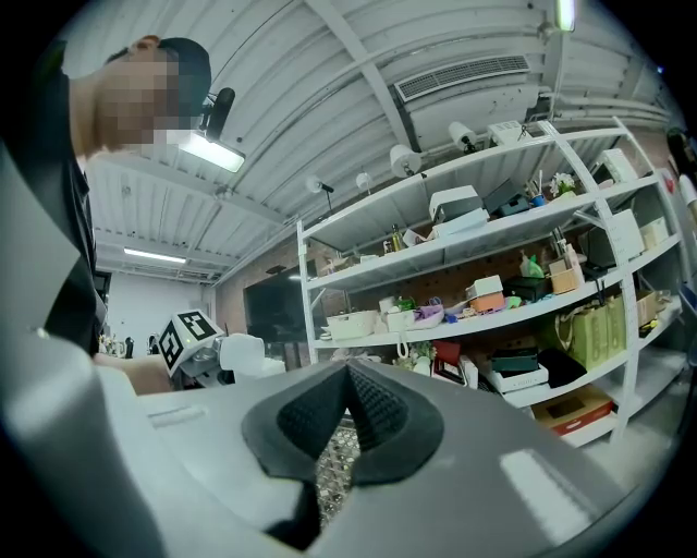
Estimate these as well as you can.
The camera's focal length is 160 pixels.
Comparing how far the surface at (294, 256) and the surface at (412, 213) are from the camera, the nearer is the surface at (412, 213).
In this image, the depth of the surface at (277, 186) is roughly 1.8m.
The image puts the surface at (257, 179) at a depth of 1.6m.
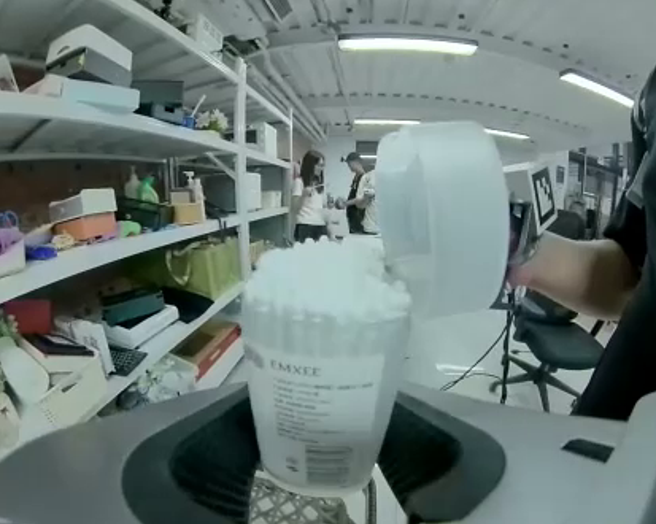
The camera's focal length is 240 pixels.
Comparing how far the surface at (223, 367) and the surface at (356, 104) are from the camera, the nearer is the surface at (223, 367).
In this image, the depth of the surface at (283, 227) is roughly 2.4m.
The image puts the surface at (504, 88) at a depth of 2.5m.
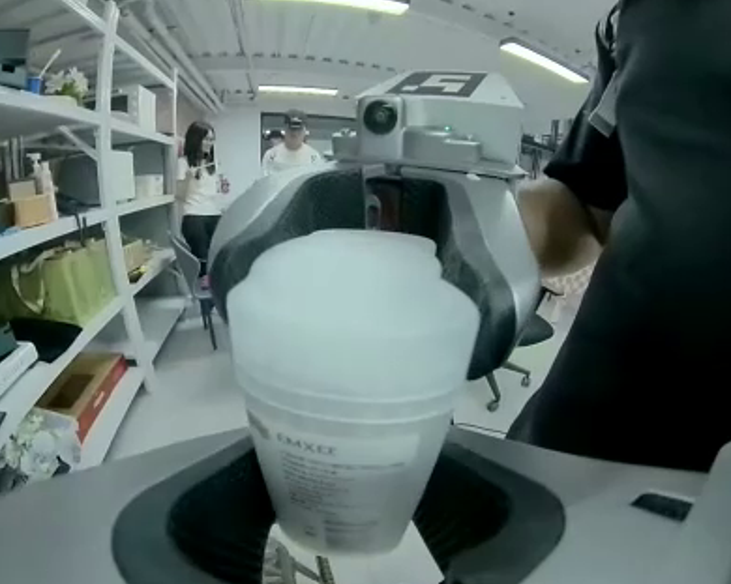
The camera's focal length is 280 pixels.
Comparing how far the surface at (503, 375) and the surface at (220, 34) are from the camera, the nearer is the surface at (503, 375).
In this image, the depth of the surface at (205, 343) is roughly 1.8m.
The image puts the surface at (300, 146) at a depth of 2.0m.
